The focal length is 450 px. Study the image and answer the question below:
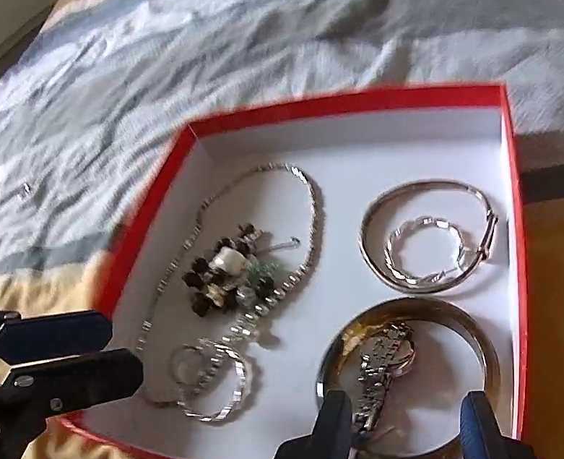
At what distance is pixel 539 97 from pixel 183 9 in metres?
0.679

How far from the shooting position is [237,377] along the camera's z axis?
203mm

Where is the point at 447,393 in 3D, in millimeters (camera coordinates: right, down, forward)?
(64, 65, 159)

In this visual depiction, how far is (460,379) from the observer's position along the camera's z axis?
0.526ft

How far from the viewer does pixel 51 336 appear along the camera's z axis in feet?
0.562

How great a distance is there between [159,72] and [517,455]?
0.531 m

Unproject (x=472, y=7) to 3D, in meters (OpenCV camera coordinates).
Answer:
(0.167, -0.222, 0.367)

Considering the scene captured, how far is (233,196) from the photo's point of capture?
28.6cm

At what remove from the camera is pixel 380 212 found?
0.231 metres

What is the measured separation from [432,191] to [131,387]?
174 mm

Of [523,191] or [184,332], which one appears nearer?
[523,191]

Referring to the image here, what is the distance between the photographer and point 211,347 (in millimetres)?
220

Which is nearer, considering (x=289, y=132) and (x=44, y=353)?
(x=44, y=353)

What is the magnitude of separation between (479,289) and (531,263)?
0.027 meters

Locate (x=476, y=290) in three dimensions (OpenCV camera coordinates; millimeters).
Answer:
(85, 26, 181)

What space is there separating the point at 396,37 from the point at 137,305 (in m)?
0.292

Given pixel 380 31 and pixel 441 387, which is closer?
pixel 441 387

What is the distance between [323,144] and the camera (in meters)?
0.277

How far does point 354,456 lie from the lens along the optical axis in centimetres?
15.4

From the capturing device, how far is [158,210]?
270mm

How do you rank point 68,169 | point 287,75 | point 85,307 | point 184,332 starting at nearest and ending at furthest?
point 184,332 → point 85,307 → point 287,75 → point 68,169

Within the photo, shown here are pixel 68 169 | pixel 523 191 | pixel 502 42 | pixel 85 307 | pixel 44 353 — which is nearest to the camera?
pixel 44 353

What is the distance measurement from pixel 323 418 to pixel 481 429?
38mm
